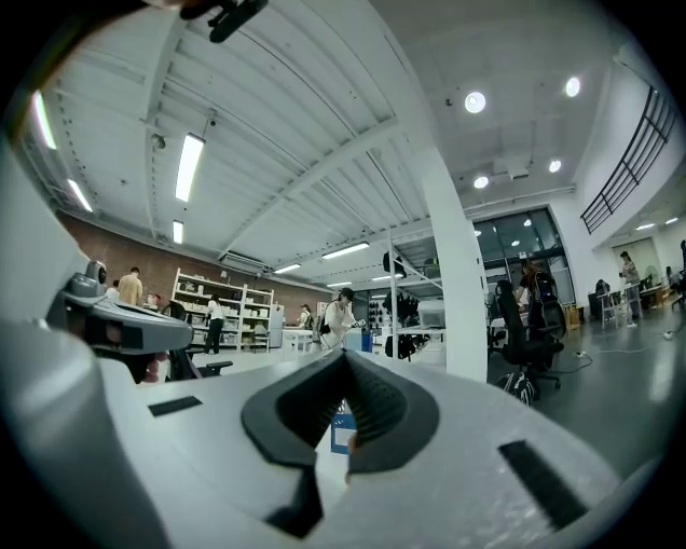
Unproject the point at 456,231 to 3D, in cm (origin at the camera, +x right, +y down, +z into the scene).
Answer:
(81.8, -30.7, 100.6)

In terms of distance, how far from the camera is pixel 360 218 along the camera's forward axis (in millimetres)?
2882

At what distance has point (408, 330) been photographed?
1317mm

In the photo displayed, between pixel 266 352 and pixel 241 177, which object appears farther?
pixel 266 352

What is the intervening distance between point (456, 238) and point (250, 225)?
127.51 inches

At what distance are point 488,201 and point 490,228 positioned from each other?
3.520ft

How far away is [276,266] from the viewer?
209.36 inches

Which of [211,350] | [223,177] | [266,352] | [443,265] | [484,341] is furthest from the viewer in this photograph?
[266,352]

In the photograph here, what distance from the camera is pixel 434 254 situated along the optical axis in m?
1.768

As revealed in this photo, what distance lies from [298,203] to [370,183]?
3.992 feet

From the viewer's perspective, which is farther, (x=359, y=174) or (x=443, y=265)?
(x=359, y=174)

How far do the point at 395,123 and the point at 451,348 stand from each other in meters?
1.895

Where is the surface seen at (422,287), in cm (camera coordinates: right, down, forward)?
(80.1, 13.4, 154.5)

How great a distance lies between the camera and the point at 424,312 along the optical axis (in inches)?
52.43

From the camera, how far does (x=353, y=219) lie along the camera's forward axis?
2.949 metres

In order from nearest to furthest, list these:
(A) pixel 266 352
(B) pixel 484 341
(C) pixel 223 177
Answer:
(B) pixel 484 341, (C) pixel 223 177, (A) pixel 266 352

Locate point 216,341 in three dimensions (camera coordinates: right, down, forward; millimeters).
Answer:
(-3248, 1731, 3413)

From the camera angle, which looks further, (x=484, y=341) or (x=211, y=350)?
(x=211, y=350)

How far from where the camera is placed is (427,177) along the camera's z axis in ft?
3.999

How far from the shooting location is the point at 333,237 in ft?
11.958

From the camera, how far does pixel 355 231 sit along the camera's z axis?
3.373 m

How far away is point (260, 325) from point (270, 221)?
341.3cm

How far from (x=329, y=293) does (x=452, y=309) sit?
245.01 inches
